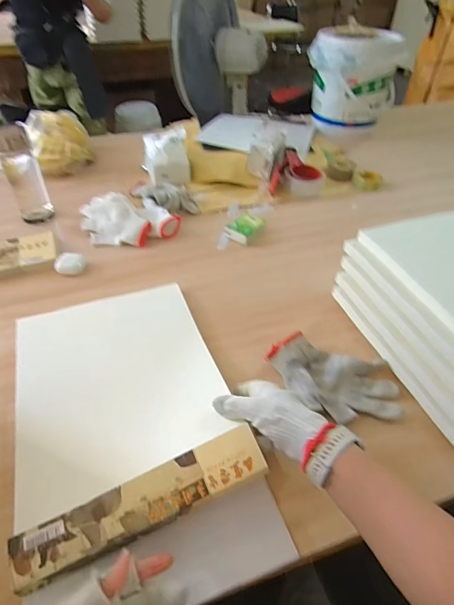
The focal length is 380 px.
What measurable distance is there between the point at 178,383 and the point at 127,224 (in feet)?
1.291

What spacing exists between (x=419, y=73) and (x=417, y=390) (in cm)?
205.9

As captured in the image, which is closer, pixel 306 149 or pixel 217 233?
pixel 217 233

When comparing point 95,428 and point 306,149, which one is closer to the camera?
point 95,428

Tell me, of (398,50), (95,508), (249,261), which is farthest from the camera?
(398,50)

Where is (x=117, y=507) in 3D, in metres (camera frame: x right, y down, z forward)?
(-0.110, 0.207, 0.383)

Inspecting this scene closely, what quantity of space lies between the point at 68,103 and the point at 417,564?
2196 millimetres

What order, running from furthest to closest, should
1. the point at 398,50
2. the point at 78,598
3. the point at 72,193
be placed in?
the point at 398,50
the point at 72,193
the point at 78,598

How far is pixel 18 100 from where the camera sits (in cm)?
204.7

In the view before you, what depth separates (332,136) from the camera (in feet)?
3.891

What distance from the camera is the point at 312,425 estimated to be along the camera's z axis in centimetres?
38.2

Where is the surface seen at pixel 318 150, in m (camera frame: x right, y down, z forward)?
(0.259, -0.431, 1.074)

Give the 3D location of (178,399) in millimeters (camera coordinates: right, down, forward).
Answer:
(-61, 124, 485)

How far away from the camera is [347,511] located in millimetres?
361

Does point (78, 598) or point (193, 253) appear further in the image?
point (193, 253)

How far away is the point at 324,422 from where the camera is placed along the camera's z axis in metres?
0.395

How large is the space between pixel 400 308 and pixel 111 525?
0.422 metres

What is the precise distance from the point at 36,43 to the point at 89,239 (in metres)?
1.481

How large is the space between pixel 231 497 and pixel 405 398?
271mm

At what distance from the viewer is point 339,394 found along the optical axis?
52.2cm

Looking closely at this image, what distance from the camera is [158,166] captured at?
0.897 metres

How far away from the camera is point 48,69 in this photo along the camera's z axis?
5.753 ft

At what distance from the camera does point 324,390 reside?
1.731ft
